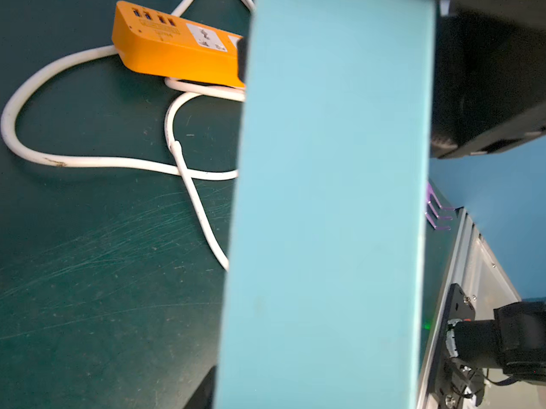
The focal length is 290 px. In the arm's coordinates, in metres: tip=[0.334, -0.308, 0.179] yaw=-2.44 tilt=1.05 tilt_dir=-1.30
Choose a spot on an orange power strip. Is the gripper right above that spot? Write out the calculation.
Orange power strip: at (162, 44)
Going straight down, the gripper lands at: (163, 356)
Gap right in the image ≈ -0.053 m
Gap up in the image ≈ 0.216 m
Image right, in the arm's axes = (cos(yaw), sin(yaw)) = (cos(-2.44), sin(-2.44)) = (-0.764, -0.645)
Image up, in the arm's axes = (-sin(yaw), cos(yaw)) = (0.645, -0.764)
Move = gap right × image right + gap up × image up = -0.053 × (-0.764, -0.645) + 0.216 × (0.645, -0.764) = (0.180, -0.131) m
Goal = tip + move = (0.334, -0.308) + (0.180, -0.131) = (0.514, -0.439) m
Length of the move = √(0.180² + (-0.131)²) = 0.223 m
Lined up (within 0.02 m)? 0.223 ≥ 0.02, so no
